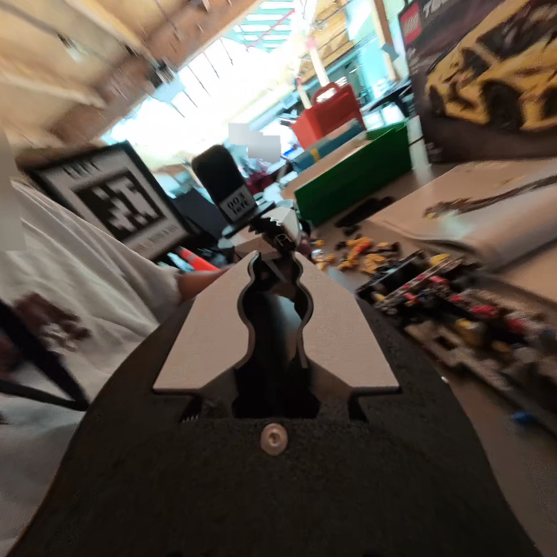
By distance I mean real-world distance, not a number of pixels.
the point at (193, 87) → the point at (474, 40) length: 611.9 cm.
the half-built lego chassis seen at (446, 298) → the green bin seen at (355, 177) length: 42.4 cm.
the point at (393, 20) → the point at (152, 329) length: 619.3 cm.
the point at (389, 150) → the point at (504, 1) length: 24.2 cm.
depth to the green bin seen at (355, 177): 52.7 cm.
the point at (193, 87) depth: 481.6 cm.
